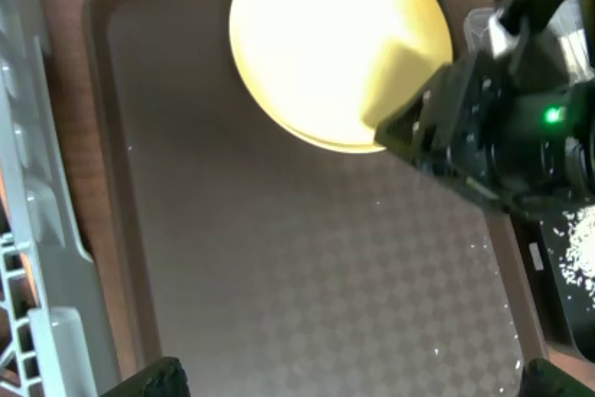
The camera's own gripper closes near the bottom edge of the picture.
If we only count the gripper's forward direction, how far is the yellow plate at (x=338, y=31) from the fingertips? About 0.357 m, forward only.
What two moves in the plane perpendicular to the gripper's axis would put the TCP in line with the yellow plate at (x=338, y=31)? Shift 0.007 m to the left and 0.041 m up.
